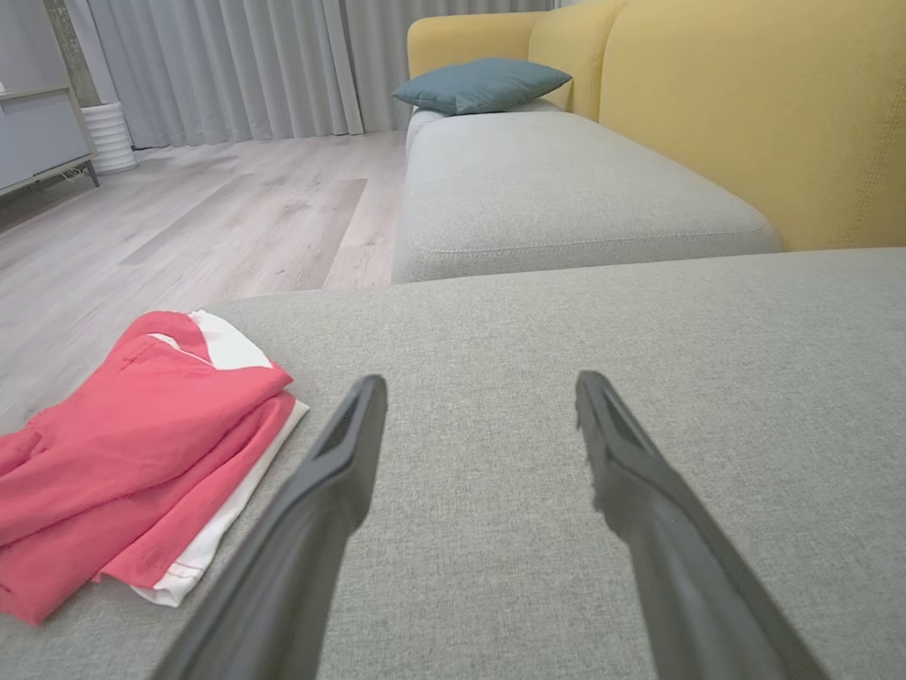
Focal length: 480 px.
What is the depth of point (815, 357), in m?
0.316
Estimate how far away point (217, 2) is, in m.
3.005
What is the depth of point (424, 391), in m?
0.315
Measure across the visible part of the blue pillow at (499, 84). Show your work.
True size ≈ 65.8 cm
Opposite edges: (393, 92), (571, 79)
Size in pixels = √((571 − 393)² + (92 − 79)²) = 178 px
